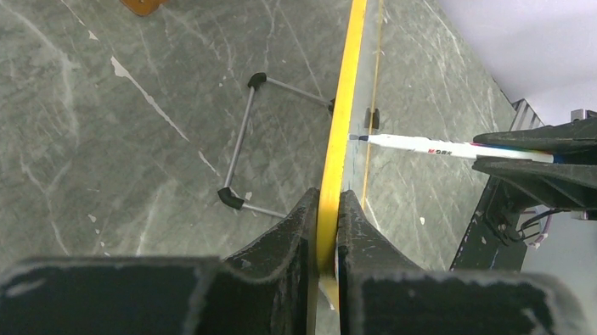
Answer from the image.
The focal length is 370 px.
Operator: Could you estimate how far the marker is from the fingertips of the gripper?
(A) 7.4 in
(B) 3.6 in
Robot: B
